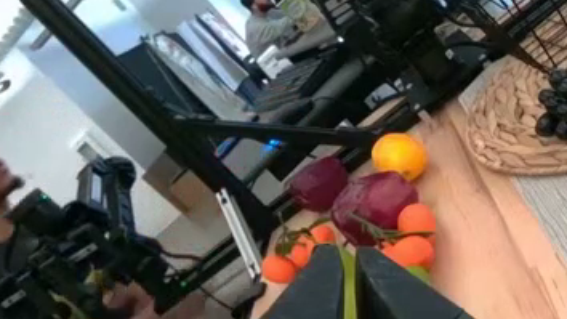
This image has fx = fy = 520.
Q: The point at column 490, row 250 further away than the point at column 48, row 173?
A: No.
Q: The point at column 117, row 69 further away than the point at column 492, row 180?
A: Yes.
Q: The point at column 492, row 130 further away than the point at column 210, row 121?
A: No.
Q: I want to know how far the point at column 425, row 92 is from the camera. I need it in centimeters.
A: 73.9 centimeters.
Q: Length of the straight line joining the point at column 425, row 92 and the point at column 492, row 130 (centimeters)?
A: 21.0 centimeters.
